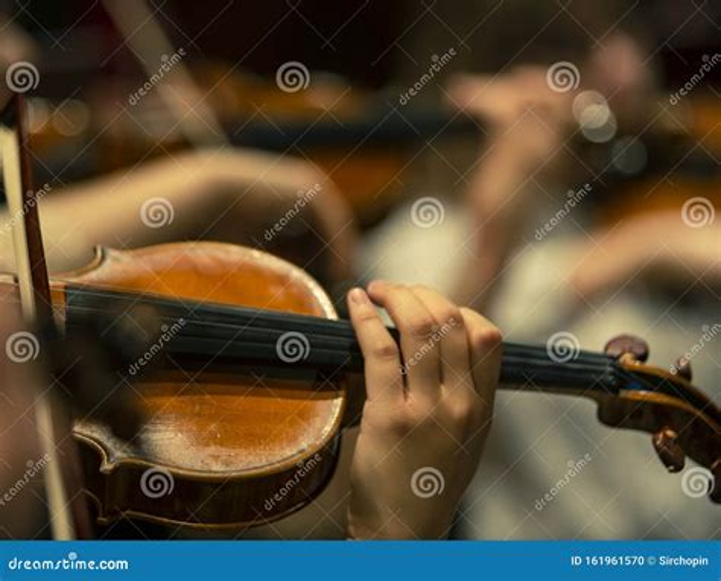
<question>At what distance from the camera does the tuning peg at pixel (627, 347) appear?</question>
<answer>Approximately 784 mm.</answer>
